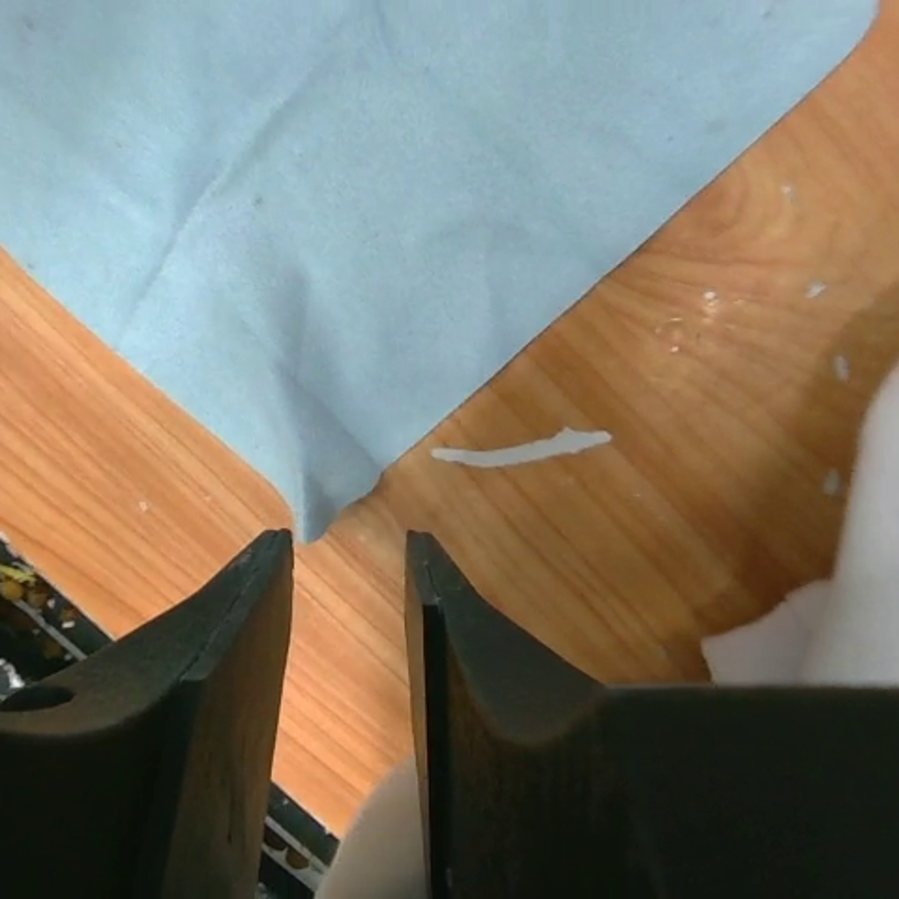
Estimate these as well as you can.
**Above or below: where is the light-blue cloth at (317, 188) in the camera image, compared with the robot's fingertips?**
Above.

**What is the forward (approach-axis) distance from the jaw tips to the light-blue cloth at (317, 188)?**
About 0.047 meters.

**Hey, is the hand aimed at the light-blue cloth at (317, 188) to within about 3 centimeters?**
No.

